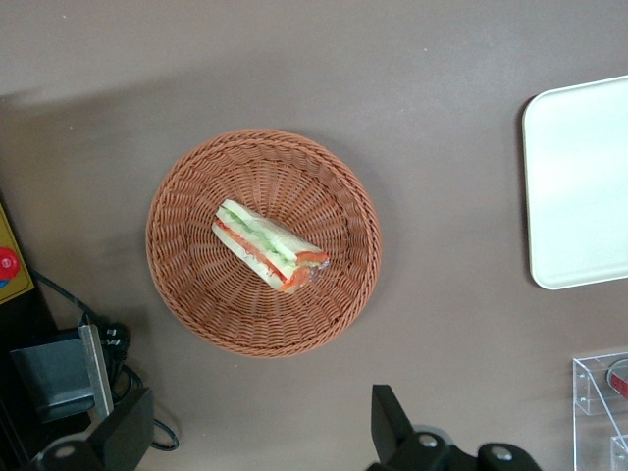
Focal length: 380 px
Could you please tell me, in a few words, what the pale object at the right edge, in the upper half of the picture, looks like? A white, rounded-corner tray
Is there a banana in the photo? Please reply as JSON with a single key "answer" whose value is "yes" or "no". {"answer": "no"}
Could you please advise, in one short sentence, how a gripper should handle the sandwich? Grip it gently by its sides so the soft bread isn't crushed.
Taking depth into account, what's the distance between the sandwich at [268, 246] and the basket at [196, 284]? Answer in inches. ~6.3 inches
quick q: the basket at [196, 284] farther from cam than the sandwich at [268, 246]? yep
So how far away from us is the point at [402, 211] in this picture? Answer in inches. ~20.2 inches
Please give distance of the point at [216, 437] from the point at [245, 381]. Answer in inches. ~4.5 inches
